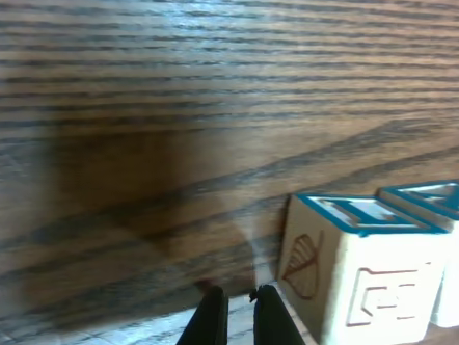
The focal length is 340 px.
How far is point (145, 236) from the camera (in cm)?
9.0
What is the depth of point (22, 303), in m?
0.086
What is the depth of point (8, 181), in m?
0.078
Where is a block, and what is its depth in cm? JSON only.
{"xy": [363, 257], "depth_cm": 7.2}
